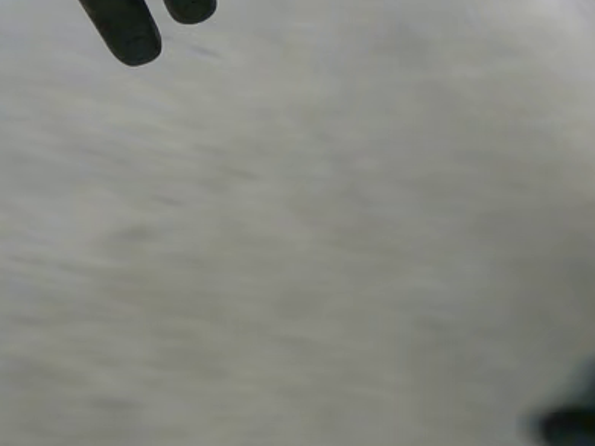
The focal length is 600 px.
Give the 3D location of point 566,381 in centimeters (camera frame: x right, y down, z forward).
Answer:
(52.8, 31.2, 112.7)

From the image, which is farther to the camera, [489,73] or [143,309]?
[489,73]

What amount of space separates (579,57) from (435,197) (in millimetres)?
1161

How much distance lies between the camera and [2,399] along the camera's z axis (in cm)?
59.7

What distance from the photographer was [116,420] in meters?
0.644

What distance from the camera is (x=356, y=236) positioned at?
3.130 ft

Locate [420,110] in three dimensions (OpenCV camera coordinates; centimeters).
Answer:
(25.5, -23.3, 120.8)

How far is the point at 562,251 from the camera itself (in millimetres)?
1315

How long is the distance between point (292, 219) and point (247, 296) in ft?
0.494

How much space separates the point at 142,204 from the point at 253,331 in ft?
0.687

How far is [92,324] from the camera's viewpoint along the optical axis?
67.0 centimetres

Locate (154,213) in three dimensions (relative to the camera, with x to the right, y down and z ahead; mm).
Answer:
(-174, -12, 766)

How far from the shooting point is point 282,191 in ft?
2.964

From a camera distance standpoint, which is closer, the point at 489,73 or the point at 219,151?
the point at 219,151

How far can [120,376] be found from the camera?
0.665 metres

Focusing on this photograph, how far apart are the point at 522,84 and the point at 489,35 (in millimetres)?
160

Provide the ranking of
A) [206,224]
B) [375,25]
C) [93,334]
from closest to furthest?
[93,334] → [206,224] → [375,25]

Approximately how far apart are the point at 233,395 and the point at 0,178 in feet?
1.155

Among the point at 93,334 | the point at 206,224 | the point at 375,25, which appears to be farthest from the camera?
the point at 375,25

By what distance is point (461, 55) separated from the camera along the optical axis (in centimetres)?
141.1

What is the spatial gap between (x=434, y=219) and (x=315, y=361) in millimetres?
403

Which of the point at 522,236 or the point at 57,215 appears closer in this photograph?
the point at 57,215

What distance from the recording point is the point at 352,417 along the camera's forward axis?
809mm
